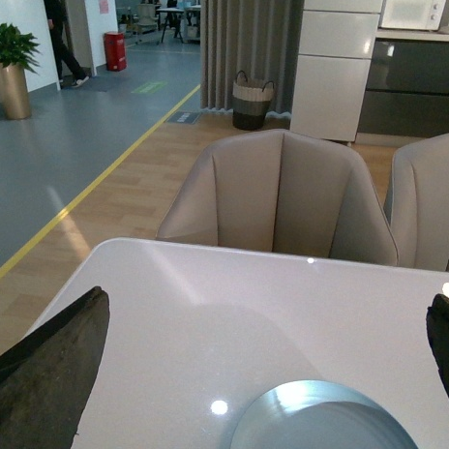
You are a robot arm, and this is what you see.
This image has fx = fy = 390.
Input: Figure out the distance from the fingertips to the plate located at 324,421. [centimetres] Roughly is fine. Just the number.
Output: 40
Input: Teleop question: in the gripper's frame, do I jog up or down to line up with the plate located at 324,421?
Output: down
